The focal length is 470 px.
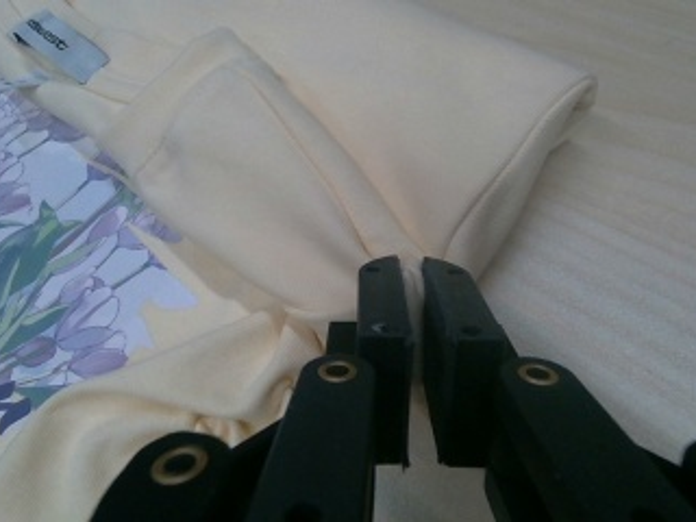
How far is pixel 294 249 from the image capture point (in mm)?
113

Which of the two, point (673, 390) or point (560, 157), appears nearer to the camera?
point (673, 390)

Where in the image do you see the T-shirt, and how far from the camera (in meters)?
[338, 140], 0.139 meters

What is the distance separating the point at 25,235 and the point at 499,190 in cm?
15.4

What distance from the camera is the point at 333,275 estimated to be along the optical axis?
0.10m

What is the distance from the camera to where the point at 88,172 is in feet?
0.55

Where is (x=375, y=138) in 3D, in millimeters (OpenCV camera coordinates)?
(8, -35, 135)

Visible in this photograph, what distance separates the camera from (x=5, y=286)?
0.489 ft

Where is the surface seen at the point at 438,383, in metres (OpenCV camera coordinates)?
(0.015, 0.020, 0.078)

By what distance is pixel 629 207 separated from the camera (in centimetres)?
12.3

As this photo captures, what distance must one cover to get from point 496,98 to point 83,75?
16.3 cm

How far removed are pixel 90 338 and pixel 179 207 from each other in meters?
0.04

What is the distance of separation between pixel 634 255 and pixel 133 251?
0.450 feet

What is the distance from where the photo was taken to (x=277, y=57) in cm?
17.0

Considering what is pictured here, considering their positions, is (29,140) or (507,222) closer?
(507,222)

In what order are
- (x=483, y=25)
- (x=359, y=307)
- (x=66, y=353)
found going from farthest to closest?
(x=483, y=25) → (x=66, y=353) → (x=359, y=307)

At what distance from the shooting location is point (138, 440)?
0.316ft

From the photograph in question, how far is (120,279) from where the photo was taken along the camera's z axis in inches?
5.30
